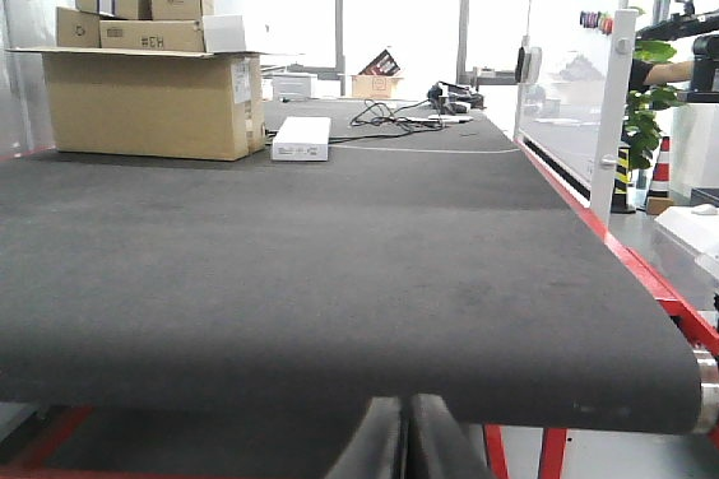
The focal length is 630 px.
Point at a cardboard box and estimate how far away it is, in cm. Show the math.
Pixel: (78, 28)
Edge pixels: (56, 26), (98, 28)
Apparent span = √((98 − 56)² + (28 − 26)²) = 42 px
Physical span ≈ 9.9 cm
Distance from the camera = focal length × physical span / apparent span = 630 × 9.9 / 42 = 148.5 cm
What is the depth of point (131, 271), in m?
0.771
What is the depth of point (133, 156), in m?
1.542
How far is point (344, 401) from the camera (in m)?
0.613
